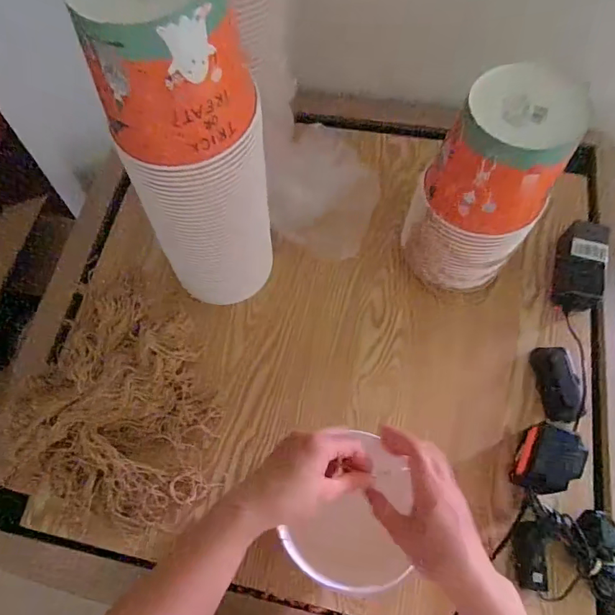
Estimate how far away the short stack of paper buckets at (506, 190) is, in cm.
60.8
